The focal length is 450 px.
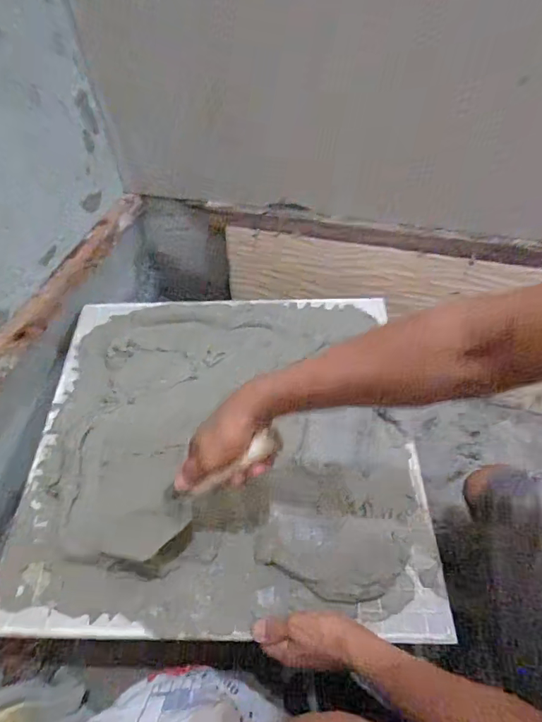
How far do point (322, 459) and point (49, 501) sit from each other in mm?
415

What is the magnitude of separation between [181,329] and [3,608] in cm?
52.7

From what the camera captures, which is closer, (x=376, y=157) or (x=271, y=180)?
(x=376, y=157)

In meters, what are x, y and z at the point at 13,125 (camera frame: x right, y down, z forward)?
(-0.467, -0.422, 0.819)

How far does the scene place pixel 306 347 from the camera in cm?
81.7

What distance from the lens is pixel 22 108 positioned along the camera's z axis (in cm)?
81.0

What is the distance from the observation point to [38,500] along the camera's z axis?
2.164ft

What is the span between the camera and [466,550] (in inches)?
24.67

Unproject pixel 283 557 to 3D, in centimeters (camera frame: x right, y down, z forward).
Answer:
(1.5, 26.6, 59.0)

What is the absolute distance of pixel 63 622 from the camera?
548 mm

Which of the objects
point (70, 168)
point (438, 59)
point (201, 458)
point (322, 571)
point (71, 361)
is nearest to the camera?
point (201, 458)

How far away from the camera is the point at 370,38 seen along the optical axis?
59.8 centimetres

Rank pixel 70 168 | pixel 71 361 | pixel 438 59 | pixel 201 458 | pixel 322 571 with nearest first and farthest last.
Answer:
pixel 201 458 < pixel 322 571 < pixel 438 59 < pixel 71 361 < pixel 70 168

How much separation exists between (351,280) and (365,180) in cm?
20.2

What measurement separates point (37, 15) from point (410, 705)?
109.0 centimetres

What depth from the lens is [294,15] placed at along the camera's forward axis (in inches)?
21.04

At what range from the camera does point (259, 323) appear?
0.875 m

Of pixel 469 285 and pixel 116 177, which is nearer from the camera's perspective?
pixel 469 285

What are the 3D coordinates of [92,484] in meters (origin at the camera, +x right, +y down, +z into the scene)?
(-0.274, 0.191, 0.664)

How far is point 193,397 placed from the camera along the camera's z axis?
0.766 metres

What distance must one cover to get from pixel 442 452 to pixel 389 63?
683mm

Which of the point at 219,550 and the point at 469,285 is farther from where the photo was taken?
the point at 469,285

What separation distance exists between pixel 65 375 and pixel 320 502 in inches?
19.93
